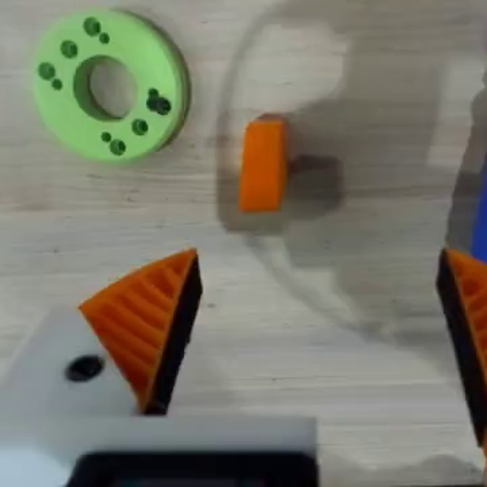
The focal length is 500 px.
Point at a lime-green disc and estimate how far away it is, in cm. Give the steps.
Position in the image: (94, 35)
Edges: (33, 85), (188, 85)
Apparent size = 188 − 33 = 155 px
Actual size ≈ 9.0 cm
Distance = focal length × actual size ÷ apparent size = 500 × 9.0 ÷ 155 = 29.0 cm
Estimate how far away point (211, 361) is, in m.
0.367
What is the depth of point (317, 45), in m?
0.303
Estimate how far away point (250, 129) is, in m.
0.268
